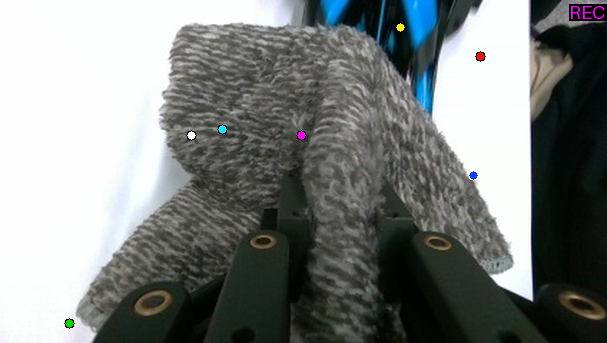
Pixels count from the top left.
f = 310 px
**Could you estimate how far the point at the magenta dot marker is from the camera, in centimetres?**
9.1

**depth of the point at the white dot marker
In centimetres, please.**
9.3

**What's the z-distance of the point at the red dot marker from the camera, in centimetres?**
16.9

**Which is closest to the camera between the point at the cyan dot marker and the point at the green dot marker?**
point at the cyan dot marker

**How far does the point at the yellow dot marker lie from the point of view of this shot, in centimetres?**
14.0

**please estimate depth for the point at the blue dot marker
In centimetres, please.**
15.7

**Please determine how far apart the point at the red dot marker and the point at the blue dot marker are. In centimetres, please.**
6.7

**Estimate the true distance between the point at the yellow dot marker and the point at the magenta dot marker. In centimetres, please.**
8.6

